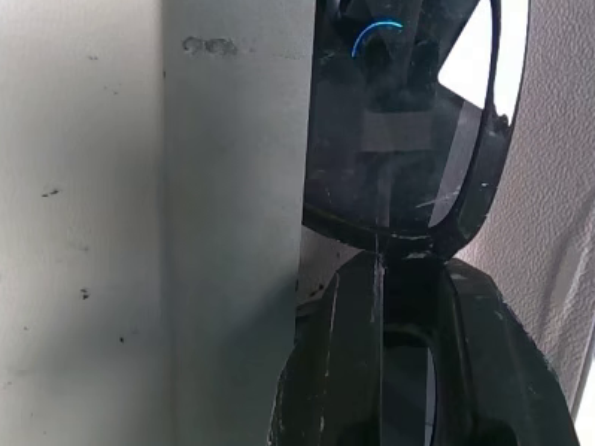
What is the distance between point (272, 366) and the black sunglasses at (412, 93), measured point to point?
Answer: roughly 62 millimetres
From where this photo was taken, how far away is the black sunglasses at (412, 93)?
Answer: It's roughly 109 millimetres from the lens.
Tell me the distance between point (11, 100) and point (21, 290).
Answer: Looks like 37 millimetres.
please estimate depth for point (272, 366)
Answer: I'd estimate 123 millimetres.
